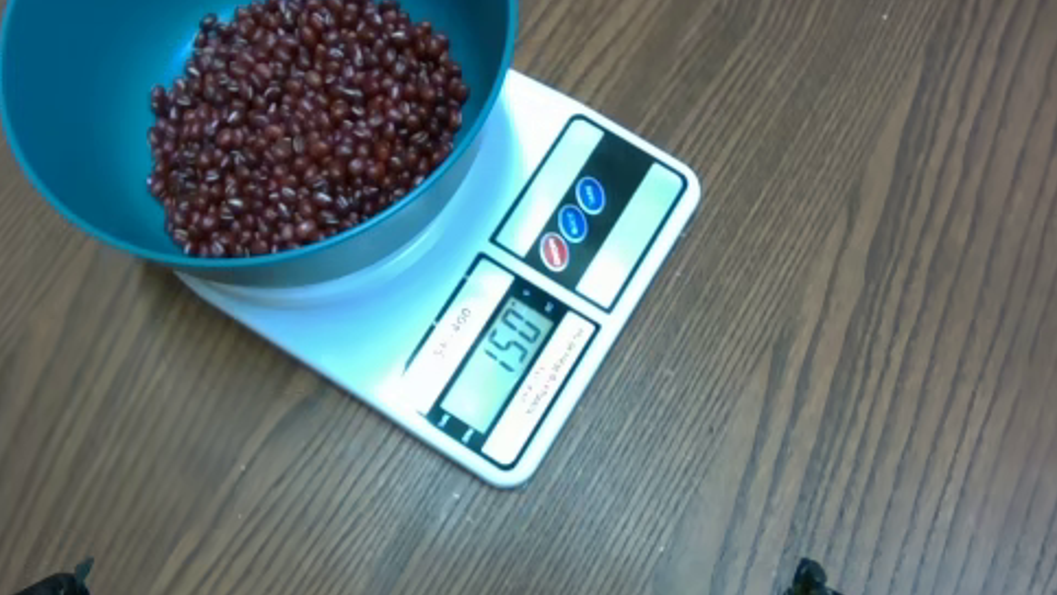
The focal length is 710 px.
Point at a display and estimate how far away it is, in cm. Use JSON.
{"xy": [495, 366], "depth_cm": 27.4}
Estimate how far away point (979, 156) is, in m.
0.295
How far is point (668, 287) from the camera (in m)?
0.293
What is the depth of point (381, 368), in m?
0.277
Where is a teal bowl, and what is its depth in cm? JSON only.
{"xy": [97, 36], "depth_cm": 26.0}
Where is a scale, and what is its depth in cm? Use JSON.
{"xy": [460, 333], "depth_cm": 27.7}
